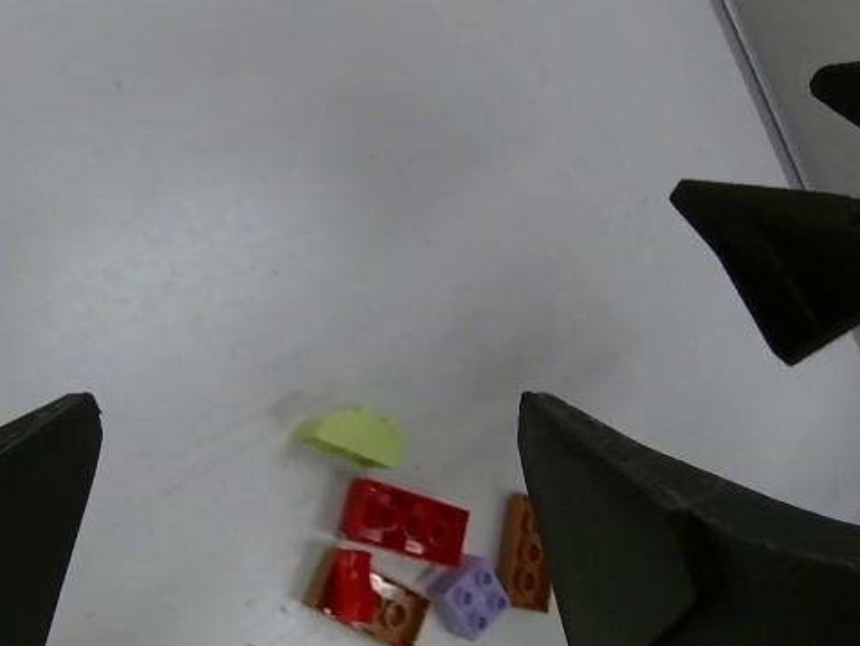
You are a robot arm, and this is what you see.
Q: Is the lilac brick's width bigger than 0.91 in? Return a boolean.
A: true
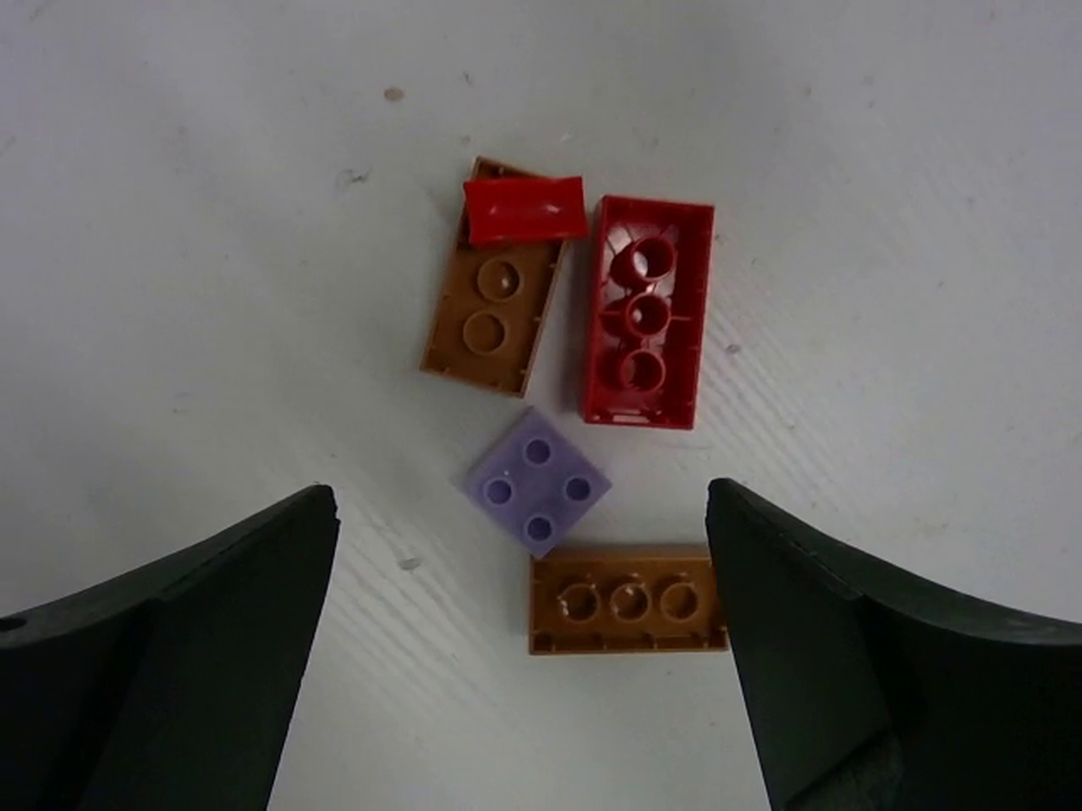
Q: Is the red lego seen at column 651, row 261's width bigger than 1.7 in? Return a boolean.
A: false
